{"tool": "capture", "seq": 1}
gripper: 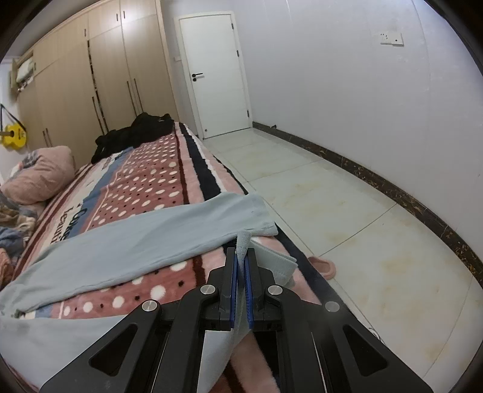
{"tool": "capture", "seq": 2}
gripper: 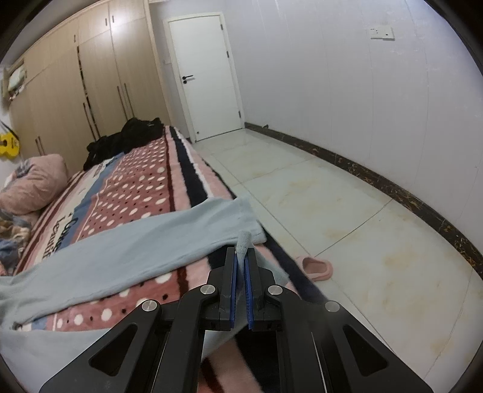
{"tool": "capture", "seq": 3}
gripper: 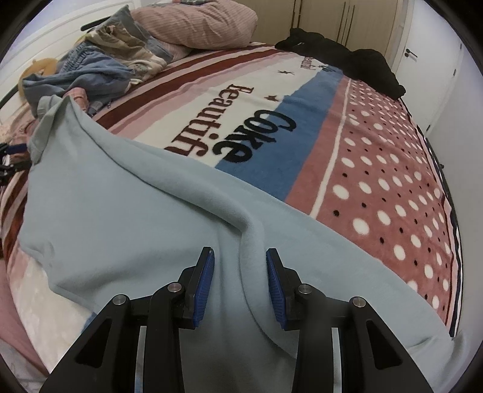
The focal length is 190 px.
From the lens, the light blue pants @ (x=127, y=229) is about 0.4 feet away.
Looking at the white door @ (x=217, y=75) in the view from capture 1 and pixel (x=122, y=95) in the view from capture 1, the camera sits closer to pixel (x=122, y=95) in the view from capture 1.
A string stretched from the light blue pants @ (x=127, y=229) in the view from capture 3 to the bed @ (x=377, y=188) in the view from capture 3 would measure 0.9 feet.
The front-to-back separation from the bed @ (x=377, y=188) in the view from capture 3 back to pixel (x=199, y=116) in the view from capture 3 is 0.2 feet.
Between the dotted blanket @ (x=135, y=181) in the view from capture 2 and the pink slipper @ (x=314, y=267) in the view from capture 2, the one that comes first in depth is the dotted blanket.
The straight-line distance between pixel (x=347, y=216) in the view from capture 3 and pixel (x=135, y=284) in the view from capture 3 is 0.6 feet.
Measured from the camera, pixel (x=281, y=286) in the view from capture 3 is 0.3 feet away.
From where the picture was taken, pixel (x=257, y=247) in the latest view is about 0.4 feet away.
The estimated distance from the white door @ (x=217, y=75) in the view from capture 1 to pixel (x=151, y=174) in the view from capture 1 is 8.0 feet.
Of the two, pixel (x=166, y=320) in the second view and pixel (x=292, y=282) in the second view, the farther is pixel (x=292, y=282) in the second view.
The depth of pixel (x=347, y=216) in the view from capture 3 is 0.5 feet.
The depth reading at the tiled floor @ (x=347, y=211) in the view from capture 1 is 3.1 feet.
